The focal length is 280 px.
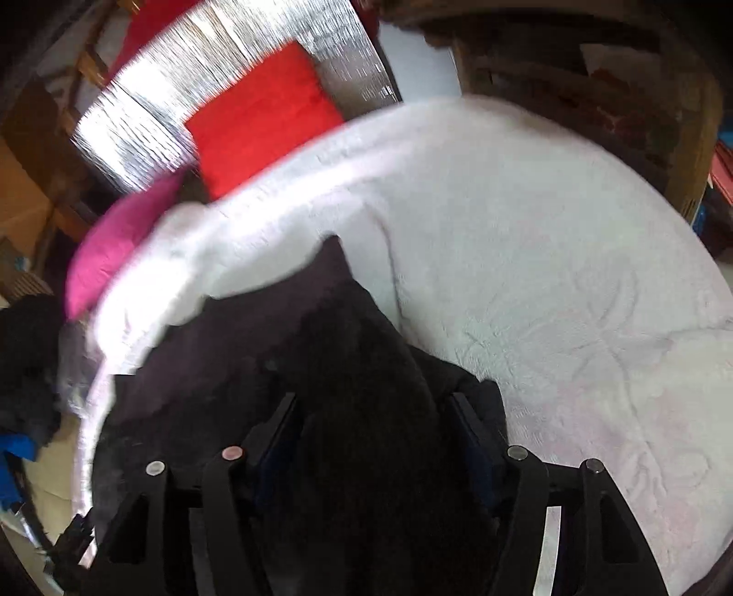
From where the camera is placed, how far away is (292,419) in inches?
4.16

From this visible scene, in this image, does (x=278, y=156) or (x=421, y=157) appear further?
(x=278, y=156)

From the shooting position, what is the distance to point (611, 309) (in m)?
0.142

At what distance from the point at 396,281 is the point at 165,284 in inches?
19.19

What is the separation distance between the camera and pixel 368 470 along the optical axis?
11.2 cm

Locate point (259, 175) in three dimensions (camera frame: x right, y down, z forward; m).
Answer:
(-0.236, -0.313, 0.508)

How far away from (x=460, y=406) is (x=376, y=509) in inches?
2.18

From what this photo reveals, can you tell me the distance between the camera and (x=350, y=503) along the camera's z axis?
104 millimetres

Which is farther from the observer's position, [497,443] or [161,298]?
[161,298]

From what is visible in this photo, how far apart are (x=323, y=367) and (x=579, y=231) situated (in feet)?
0.732

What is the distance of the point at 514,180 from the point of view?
0.758 ft

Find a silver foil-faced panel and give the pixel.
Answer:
[151, 119]

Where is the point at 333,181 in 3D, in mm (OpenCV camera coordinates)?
(-51, -193, 348)

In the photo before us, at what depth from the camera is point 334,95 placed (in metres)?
0.648

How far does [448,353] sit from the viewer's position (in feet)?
0.572

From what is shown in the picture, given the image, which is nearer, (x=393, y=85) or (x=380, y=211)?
(x=380, y=211)

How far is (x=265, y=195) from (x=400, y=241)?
31.2 centimetres

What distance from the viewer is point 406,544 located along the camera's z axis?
0.087 m
